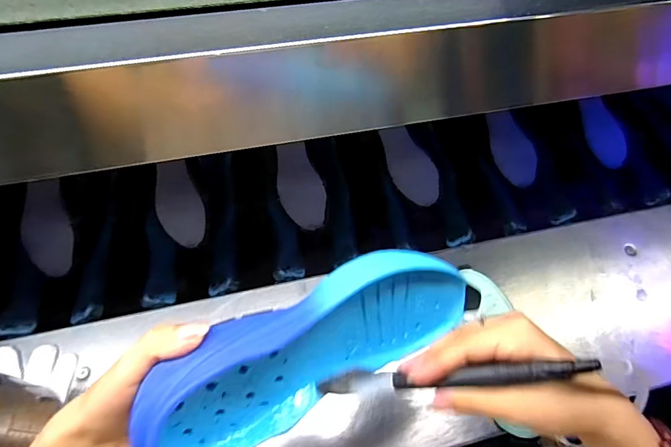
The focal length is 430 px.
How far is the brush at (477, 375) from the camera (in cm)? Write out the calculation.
Edges: (323, 382), (602, 369)
Physical size parallel to the image plane: about 18.0 cm
Apparent size = sqrt((602 - 323)^2 + (382 - 369)^2) = 279 px
Distance = focal length * physical size / apparent size = 430 * 18.0 / 279 = 27.7 cm
